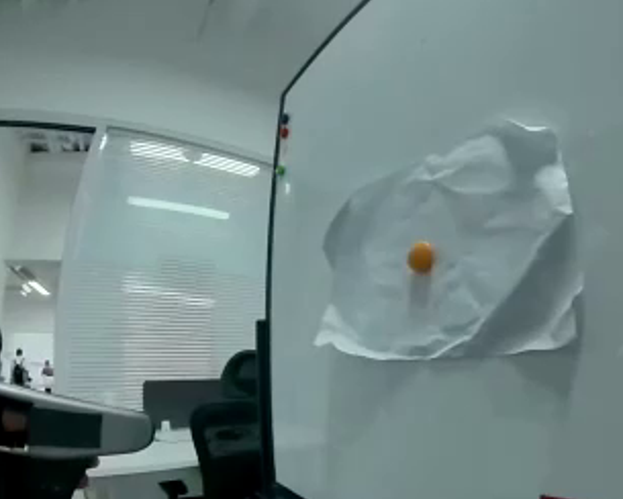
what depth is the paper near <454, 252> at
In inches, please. Approx. 10.4 inches
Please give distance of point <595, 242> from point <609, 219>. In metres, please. Approx. 0.019 metres
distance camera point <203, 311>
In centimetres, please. Approx. 175.3 centimetres
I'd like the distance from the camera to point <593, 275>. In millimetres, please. Approx. 157 millimetres
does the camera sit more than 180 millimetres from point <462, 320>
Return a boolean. True
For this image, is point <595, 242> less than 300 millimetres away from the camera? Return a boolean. True
